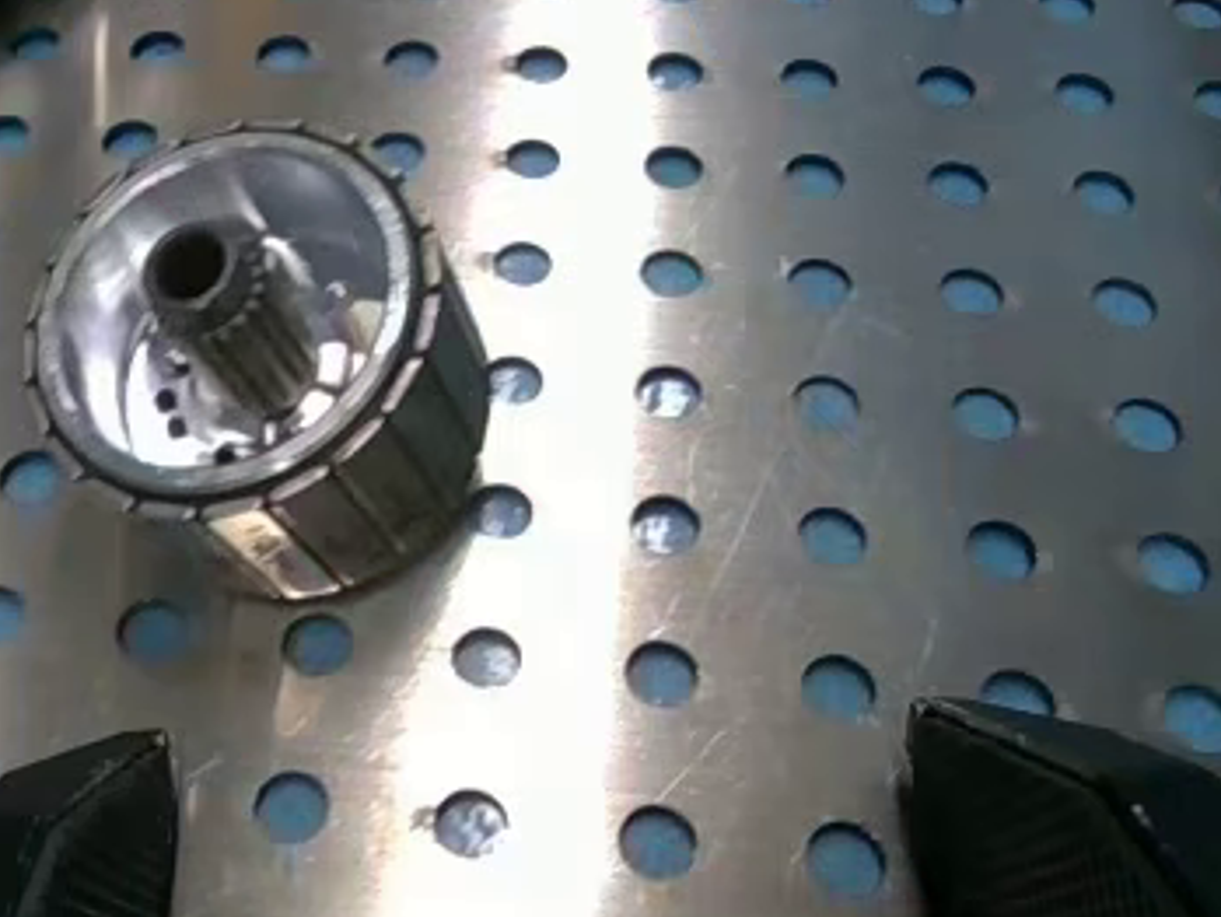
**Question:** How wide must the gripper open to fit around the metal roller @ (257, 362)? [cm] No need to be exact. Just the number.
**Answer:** 4

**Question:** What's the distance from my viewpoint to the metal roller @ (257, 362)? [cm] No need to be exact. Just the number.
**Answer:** 11

